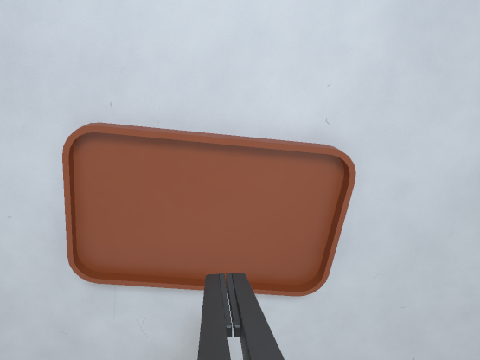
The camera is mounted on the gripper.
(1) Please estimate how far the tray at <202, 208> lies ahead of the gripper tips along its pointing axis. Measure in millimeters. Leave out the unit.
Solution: 94
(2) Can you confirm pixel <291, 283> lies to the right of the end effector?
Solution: Yes
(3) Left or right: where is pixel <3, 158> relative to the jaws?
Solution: left
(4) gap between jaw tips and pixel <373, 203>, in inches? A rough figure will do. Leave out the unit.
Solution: 6
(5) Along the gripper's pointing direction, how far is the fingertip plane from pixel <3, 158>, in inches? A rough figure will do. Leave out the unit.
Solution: 4
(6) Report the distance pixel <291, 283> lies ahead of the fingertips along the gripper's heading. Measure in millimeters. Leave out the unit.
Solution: 93
